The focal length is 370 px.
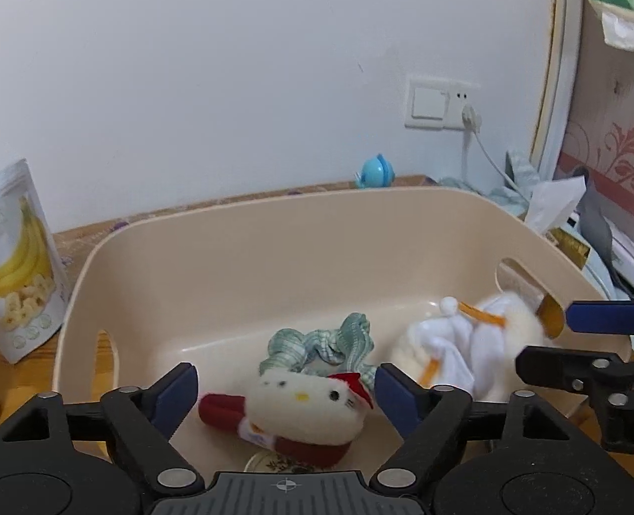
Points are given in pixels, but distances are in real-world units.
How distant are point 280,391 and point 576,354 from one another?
0.15m

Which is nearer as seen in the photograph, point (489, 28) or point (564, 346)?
point (564, 346)

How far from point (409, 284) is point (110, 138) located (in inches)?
15.62

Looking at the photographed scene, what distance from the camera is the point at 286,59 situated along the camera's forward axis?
0.45m

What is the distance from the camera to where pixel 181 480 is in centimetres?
5.6

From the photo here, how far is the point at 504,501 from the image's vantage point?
48mm

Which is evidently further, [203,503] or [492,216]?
[492,216]

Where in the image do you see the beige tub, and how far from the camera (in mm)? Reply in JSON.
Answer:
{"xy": [149, 253], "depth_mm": 233}

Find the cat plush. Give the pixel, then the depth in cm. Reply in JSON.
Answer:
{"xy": [304, 403], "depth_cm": 18.7}

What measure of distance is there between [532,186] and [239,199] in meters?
0.61

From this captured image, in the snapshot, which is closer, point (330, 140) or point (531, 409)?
point (531, 409)

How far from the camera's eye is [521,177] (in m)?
0.71

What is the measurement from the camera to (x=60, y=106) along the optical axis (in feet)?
1.16

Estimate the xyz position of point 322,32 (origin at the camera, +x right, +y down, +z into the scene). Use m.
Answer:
(0.014, -0.310, 0.446)

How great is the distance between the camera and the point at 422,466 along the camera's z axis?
2.47 inches

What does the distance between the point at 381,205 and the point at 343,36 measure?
32.6 cm

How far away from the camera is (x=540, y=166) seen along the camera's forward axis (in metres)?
0.75

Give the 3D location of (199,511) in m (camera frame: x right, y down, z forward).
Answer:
(-0.018, 0.041, 0.048)

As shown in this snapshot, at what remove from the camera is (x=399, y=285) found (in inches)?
12.91
